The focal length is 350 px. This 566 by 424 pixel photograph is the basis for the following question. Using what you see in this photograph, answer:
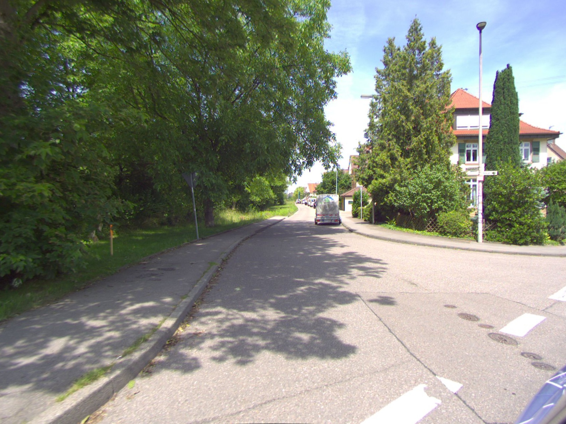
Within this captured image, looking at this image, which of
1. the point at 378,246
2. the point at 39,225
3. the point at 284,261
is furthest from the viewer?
the point at 378,246

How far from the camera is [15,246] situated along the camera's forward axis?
15.7 ft

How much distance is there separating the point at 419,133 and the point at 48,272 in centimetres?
1890

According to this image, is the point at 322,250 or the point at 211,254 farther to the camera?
the point at 322,250

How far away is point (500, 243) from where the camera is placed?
14.1 metres

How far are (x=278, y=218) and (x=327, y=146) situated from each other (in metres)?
17.0

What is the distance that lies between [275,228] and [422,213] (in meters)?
8.78

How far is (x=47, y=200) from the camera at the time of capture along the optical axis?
504 cm

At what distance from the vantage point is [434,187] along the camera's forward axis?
17.0 m

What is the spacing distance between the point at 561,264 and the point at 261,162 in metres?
10.8

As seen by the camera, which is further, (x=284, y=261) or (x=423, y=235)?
(x=423, y=235)

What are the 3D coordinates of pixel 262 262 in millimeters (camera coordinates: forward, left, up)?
(9186, 543, -1272)

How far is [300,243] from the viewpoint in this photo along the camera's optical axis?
13.6 metres

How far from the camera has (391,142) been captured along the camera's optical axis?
767 inches

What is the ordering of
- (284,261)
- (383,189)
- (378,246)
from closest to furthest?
(284,261) → (378,246) → (383,189)

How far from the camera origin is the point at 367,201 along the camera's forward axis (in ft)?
105

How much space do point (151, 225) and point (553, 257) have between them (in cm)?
1923

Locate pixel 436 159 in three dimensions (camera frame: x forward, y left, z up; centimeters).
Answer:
(1951, -847, 278)

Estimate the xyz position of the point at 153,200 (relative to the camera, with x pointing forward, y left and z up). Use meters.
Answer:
(30.86, 11.50, 0.94)

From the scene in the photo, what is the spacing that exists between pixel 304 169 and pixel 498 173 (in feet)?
27.5

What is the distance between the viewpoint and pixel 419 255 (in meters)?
11.3

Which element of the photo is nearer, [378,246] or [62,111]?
[62,111]

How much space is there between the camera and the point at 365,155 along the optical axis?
21.7 m
